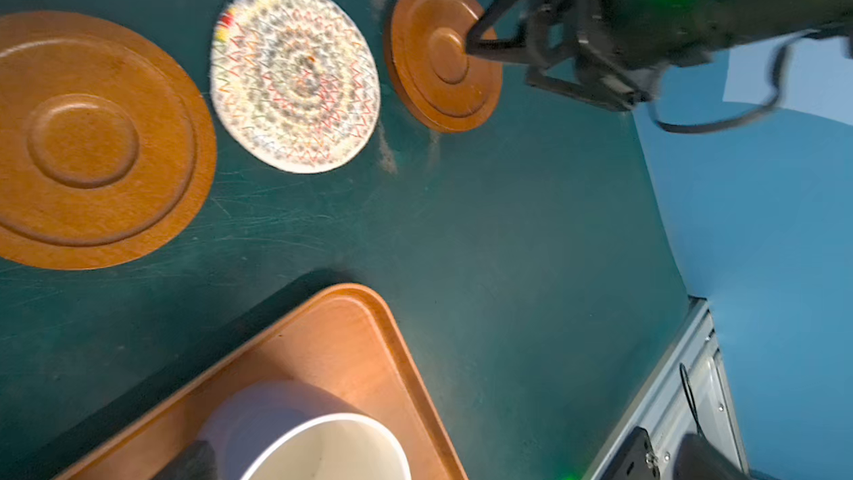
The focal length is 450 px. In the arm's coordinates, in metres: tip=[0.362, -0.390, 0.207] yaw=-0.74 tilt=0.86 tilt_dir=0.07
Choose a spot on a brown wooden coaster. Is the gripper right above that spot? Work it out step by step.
Brown wooden coaster: pixel (56, 121)
Where the gripper would land: (216, 330)
Gap right in the image ≈ -0.072 m
Gap up in the image ≈ 0.094 m
Image right, in the arm's axes = (cos(yaw), sin(yaw)) = (cos(-0.74), sin(-0.74)) = (0.738, -0.674)
Image up, in the arm's axes = (-sin(yaw), cos(yaw)) = (0.674, 0.738)
Move = gap right × image right + gap up × image up = -0.072 × (0.738, -0.674) + 0.094 × (0.674, 0.738) = (0.010, 0.118) m
Target = tip + move = (0.362, -0.390) + (0.010, 0.118) = (0.372, -0.272) m
Distance to move = √(0.010² + 0.118²) = 0.118 m
Lined up (within 0.02 m)? 0.118 ≥ 0.02, so no
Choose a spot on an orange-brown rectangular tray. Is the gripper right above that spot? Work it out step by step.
Orange-brown rectangular tray: pixel (335, 346)
Where the gripper would land: (216, 330)
Gap right in the image ≈ 0.067 m
Gap up in the image ≈ -0.015 m
Image right, in the arm's axes = (cos(yaw), sin(yaw)) = (cos(-0.74), sin(-0.74)) = (0.738, -0.674)
Image up, in the arm's axes = (-sin(yaw), cos(yaw)) = (0.674, 0.738)
Move = gap right × image right + gap up × image up = 0.067 × (0.738, -0.674) + (-0.015) × (0.674, 0.738) = (0.039, -0.056) m
Target = tip + move = (0.362, -0.390) + (0.039, -0.056) = (0.401, -0.446) m
Distance to move = √(0.039² + (-0.056)²) = 0.068 m
Lined up (within 0.02 m)? 0.068 ≥ 0.02, so no
